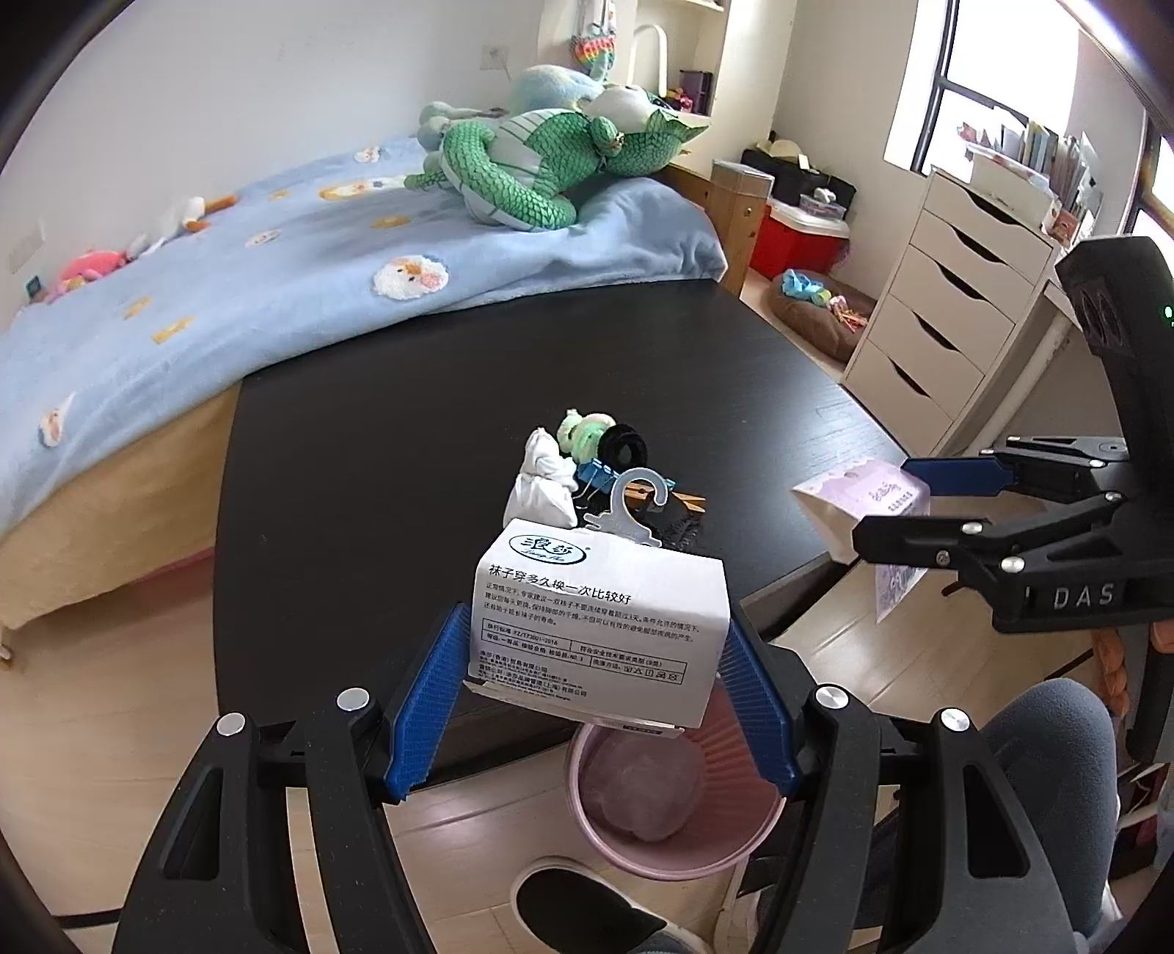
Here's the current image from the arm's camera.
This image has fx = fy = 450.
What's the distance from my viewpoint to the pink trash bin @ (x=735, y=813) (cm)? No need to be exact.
About 38 cm

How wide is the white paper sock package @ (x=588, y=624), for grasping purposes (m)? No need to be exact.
About 0.06 m

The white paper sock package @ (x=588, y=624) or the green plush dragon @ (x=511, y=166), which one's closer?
The white paper sock package

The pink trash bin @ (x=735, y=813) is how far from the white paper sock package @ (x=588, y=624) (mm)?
About 442 mm

